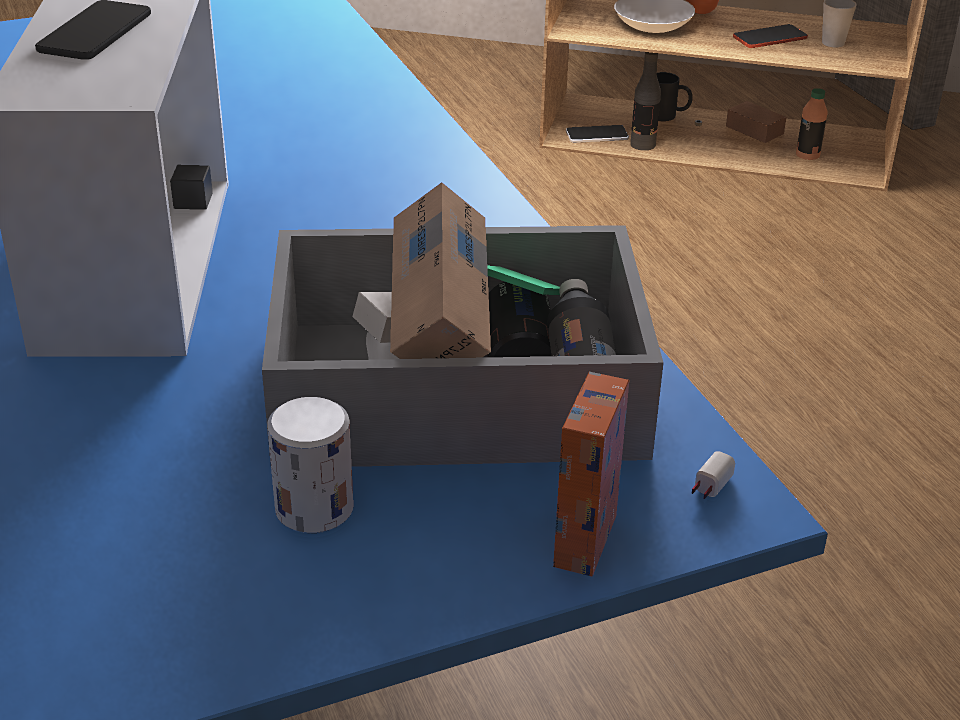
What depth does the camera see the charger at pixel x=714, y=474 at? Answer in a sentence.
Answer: The z-distance from the camera to the charger at pixel x=714, y=474 is 1.34 meters.
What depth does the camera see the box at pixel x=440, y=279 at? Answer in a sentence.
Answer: The z-distance from the camera to the box at pixel x=440, y=279 is 1.34 meters.
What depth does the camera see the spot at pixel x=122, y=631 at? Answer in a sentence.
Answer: The z-distance from the camera to the spot at pixel x=122, y=631 is 1.20 meters.
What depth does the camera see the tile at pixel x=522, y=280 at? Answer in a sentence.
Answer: The z-distance from the camera to the tile at pixel x=522, y=280 is 1.44 meters.
